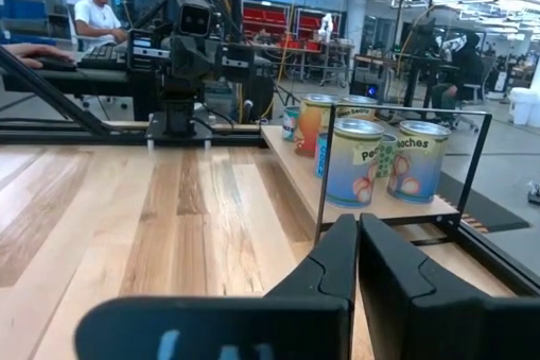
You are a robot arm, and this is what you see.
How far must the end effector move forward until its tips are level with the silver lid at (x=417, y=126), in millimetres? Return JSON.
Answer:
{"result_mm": 363}
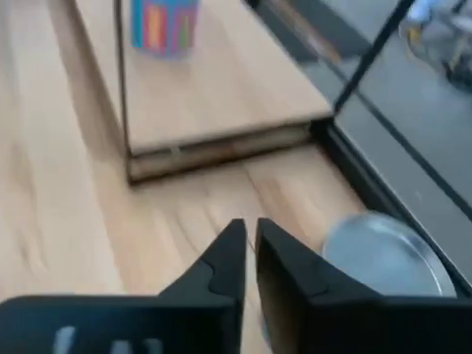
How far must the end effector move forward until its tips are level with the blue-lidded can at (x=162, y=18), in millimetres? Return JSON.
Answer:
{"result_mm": 217}
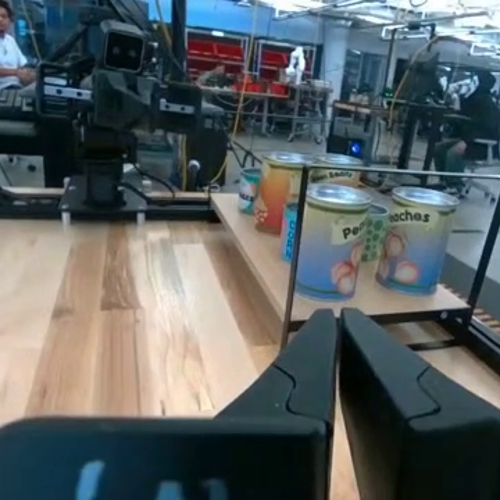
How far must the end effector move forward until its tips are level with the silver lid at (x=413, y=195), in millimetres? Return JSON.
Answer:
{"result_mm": 361}
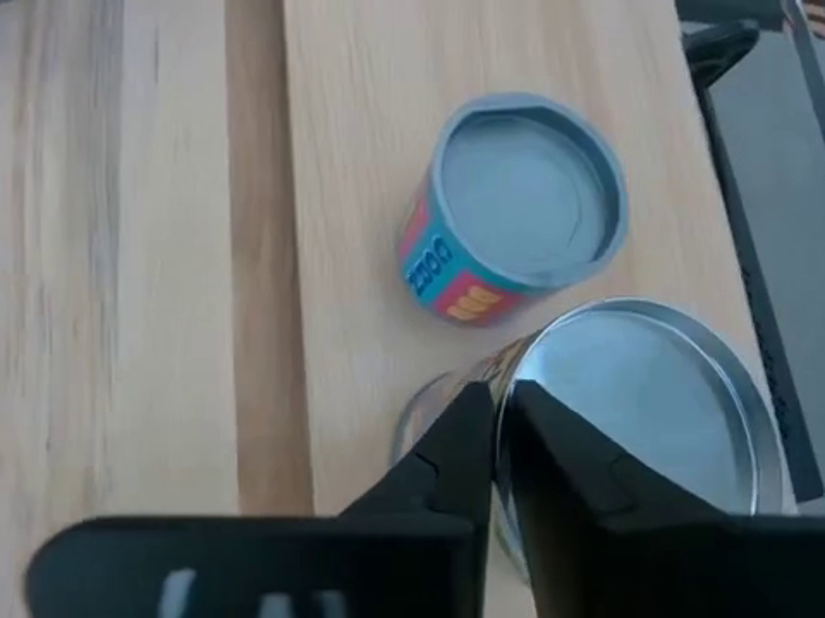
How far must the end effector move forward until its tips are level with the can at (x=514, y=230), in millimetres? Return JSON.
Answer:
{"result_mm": 63}
